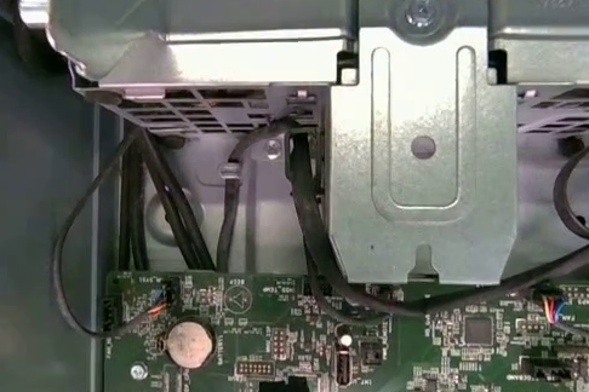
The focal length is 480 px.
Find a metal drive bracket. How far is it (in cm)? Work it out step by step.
Location: (422, 161)
Endpoints: (329, 117), (515, 117)
Span in pixels = 515 - 329 = 186 px
Real span: about 4.8 cm
Distance from the camera = focal length * real span / span in pixels = 480 * 4.8 / 186 = 12.4 cm
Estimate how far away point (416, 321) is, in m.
0.204
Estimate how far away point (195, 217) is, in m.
0.229
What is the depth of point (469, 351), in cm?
20.2
